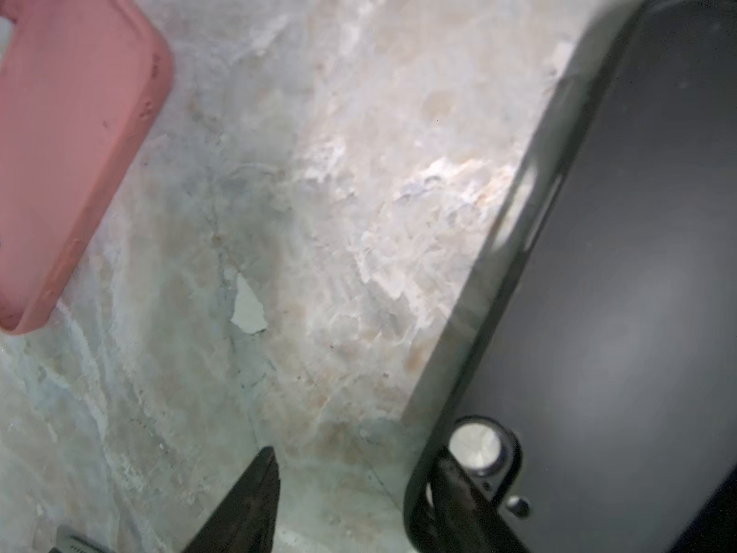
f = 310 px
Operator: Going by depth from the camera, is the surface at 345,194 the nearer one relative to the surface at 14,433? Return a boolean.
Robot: true
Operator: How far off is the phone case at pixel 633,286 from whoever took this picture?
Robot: Roughly 8.1 centimetres from the viewpoint.
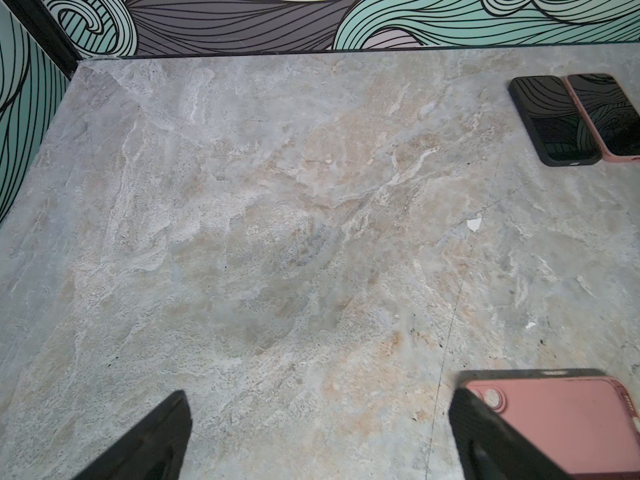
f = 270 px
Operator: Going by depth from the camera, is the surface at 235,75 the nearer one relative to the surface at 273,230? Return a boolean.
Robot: false
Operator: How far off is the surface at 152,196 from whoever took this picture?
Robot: Roughly 33.2 centimetres from the viewpoint.
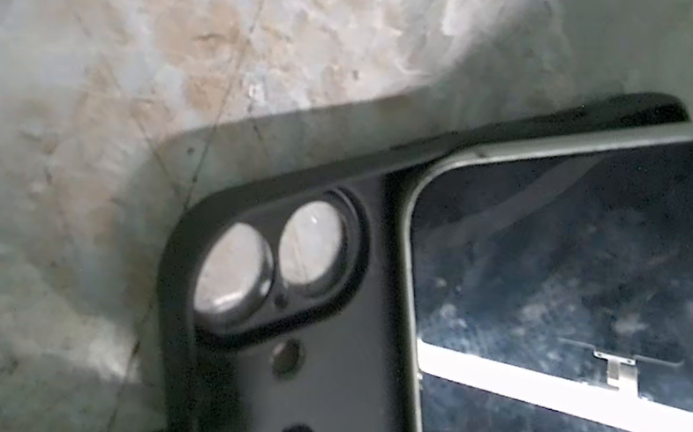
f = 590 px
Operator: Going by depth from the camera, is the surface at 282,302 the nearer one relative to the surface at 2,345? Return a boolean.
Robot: false
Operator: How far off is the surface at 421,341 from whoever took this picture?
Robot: Roughly 12.5 centimetres from the viewpoint.
